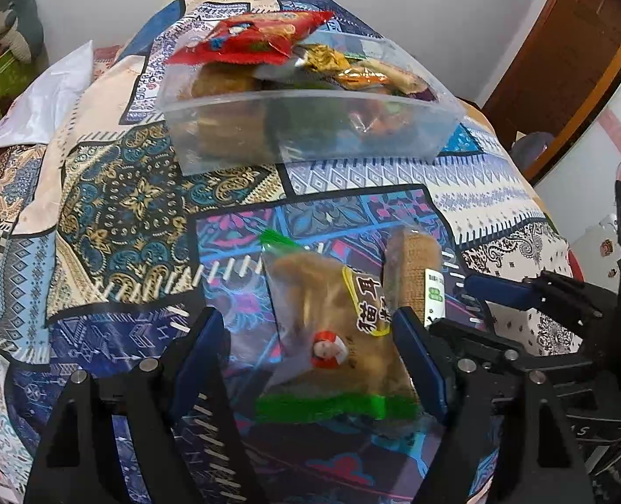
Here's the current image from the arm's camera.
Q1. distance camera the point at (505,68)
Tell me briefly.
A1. Looks like 126.8 cm.

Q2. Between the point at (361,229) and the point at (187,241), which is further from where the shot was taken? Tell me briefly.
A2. The point at (361,229) sits farther back.

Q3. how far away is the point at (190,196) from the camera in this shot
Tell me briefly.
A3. The point at (190,196) sits about 18.5 cm away.

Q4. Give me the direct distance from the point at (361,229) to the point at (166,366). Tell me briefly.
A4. They're about 15.8 cm apart.

